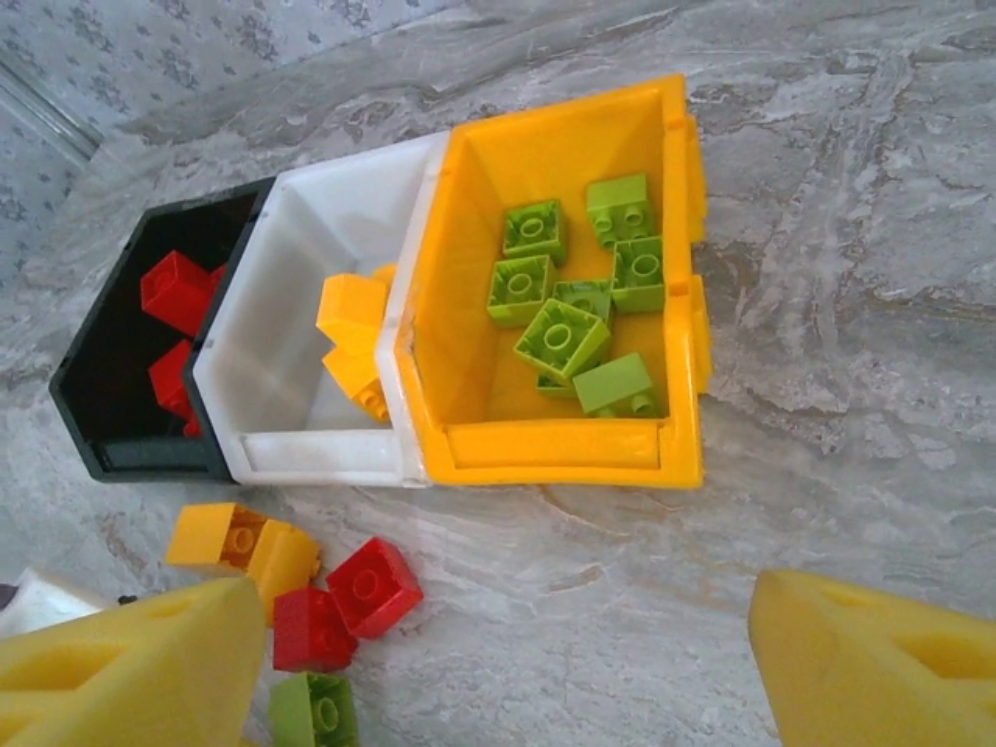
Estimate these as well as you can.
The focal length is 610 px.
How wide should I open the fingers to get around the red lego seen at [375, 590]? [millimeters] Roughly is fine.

35 millimeters

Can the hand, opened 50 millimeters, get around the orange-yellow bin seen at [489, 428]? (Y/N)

N

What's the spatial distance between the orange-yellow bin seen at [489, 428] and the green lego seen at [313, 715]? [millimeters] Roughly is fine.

137 millimeters

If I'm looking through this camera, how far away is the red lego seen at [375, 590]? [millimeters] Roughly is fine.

269 millimeters

